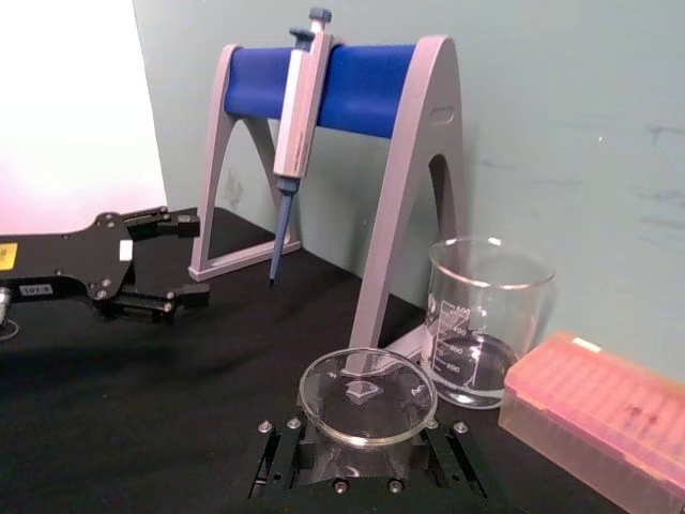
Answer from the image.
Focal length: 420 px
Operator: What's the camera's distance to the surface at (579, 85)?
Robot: 30.6cm
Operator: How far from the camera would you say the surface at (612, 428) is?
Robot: 26.1cm
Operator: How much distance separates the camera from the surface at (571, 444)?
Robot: 28.2cm
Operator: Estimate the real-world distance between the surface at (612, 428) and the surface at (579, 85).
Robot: 23.8cm
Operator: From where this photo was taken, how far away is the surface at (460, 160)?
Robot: 34.0cm
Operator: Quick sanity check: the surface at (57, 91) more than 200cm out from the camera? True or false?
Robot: false
